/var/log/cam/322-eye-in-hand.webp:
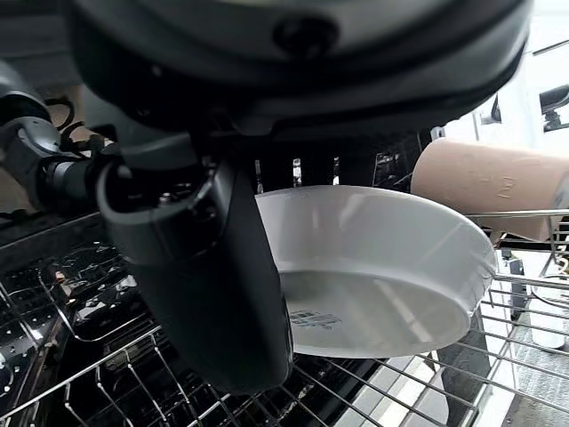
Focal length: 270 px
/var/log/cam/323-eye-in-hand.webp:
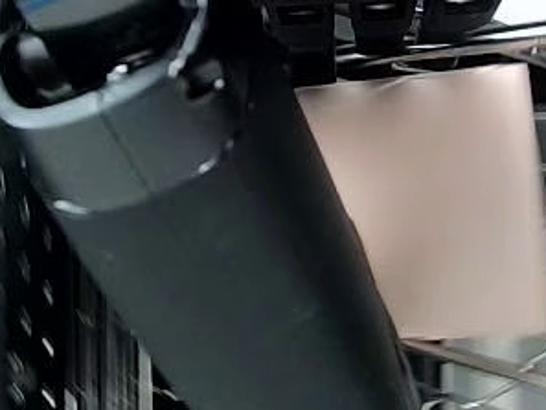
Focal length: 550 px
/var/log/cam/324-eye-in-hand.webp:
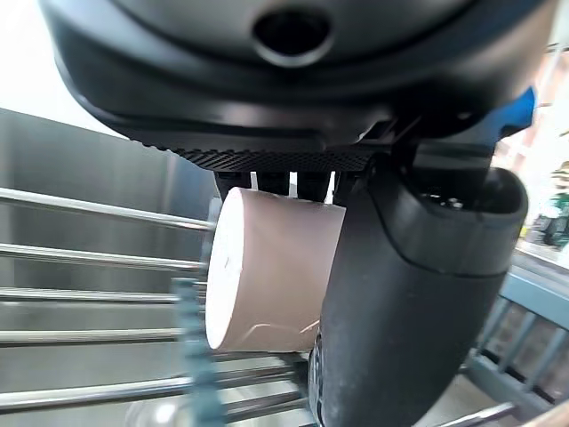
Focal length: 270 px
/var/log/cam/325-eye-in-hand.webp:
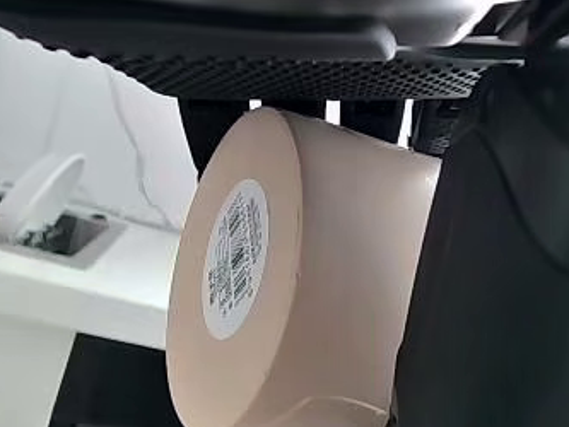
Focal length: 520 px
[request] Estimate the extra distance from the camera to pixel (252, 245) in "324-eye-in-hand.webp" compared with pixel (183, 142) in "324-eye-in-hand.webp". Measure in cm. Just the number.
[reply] 3.7
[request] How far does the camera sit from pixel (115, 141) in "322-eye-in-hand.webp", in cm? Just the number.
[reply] 6.1
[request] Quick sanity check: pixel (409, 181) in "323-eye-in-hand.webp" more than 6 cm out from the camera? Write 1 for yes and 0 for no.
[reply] 1
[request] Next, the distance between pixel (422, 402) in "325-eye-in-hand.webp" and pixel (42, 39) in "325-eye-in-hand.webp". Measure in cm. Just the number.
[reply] 6.8
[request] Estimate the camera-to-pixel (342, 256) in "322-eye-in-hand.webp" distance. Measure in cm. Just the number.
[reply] 9.5
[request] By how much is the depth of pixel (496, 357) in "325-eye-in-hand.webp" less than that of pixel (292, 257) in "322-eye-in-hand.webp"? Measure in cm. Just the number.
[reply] 3.5
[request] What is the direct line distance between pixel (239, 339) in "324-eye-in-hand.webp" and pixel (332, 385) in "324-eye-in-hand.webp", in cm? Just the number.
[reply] 4.3
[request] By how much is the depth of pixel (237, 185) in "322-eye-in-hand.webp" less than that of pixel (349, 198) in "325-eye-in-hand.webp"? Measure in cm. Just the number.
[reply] 3.4
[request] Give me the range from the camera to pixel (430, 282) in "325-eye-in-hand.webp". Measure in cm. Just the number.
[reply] 7.1
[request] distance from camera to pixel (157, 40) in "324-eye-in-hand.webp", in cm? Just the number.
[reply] 4.1
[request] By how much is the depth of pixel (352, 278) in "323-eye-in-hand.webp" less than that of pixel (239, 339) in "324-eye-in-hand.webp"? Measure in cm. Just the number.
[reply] 3.4
